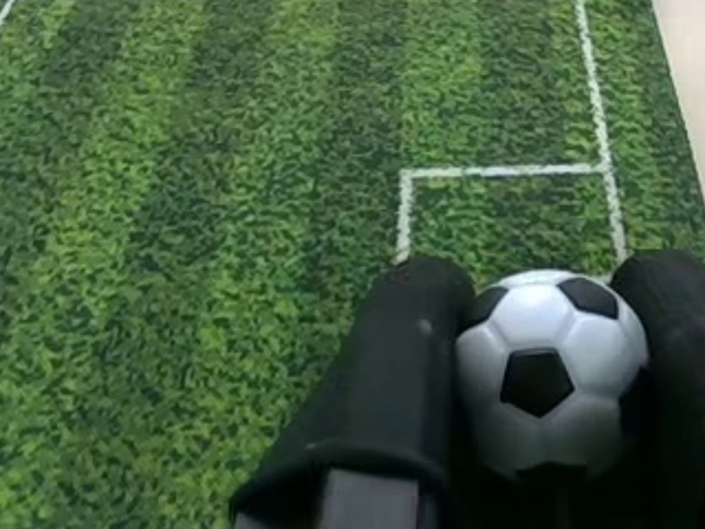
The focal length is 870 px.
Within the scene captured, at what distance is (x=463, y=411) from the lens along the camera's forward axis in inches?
3.32

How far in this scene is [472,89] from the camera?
136mm

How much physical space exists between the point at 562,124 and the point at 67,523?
0.08 metres

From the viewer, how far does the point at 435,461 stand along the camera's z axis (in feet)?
0.21

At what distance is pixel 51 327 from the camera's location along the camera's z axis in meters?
0.12

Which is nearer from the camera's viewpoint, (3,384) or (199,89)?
(3,384)

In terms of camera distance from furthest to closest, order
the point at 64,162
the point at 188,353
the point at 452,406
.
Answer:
the point at 64,162, the point at 188,353, the point at 452,406

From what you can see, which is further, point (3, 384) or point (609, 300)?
point (3, 384)

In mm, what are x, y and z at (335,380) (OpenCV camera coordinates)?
(-1, 10, 74)

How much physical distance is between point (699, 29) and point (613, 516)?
3.52 inches

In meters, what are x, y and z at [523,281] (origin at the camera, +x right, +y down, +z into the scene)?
(0.017, 0.002, 0.086)

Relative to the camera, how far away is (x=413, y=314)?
81 millimetres

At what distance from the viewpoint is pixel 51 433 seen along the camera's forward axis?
10.8 centimetres

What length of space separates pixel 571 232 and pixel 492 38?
45 millimetres

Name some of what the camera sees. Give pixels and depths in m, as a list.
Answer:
- soccer ball (545, 369): 0.078 m
- grass-striped field mat (106, 272): 0.123 m

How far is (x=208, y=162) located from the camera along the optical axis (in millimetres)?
135

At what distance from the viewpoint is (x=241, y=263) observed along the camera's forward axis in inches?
4.72
